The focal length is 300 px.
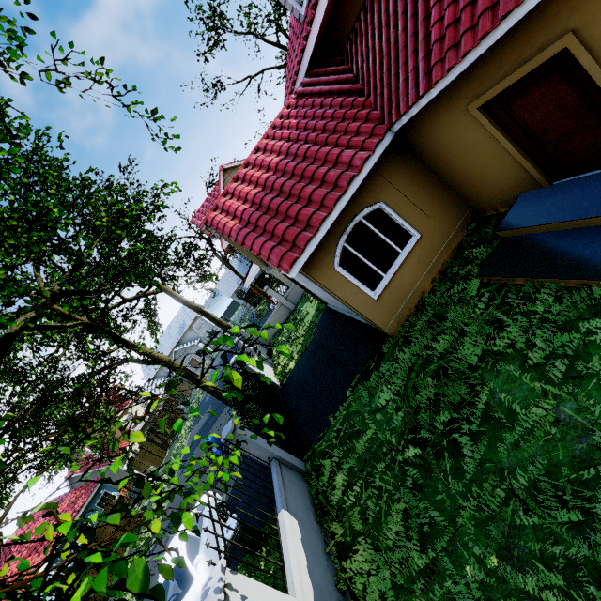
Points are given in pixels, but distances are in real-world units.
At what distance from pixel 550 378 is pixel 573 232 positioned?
2569mm

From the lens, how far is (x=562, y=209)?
514 centimetres

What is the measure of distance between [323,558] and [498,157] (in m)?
8.13

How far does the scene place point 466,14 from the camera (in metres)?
4.19

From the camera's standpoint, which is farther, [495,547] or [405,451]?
[405,451]

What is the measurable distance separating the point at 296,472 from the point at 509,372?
5.29 meters

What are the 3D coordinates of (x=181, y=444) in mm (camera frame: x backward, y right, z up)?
(-26312, -10402, -12622)

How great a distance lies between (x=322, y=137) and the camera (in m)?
7.66

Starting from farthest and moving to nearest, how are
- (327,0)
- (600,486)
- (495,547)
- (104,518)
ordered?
(327,0) > (495,547) > (600,486) > (104,518)

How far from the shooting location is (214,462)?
3.65 m

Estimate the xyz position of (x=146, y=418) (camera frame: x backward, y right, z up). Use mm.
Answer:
(-36250, -18521, -14217)

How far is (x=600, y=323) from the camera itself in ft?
12.9

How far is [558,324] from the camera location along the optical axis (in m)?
4.34

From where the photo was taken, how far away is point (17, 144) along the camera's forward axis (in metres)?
4.19

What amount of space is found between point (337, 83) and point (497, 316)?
7474 mm

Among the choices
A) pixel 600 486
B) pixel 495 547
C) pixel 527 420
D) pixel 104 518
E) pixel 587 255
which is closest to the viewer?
pixel 104 518

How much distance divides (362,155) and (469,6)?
2.79m

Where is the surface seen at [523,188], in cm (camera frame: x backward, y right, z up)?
(-618, 459, 231)

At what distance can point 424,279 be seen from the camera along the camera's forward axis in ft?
25.4

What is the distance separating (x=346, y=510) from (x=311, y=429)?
10.6 ft

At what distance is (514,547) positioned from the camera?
11.6 ft

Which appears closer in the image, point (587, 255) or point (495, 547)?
point (495, 547)
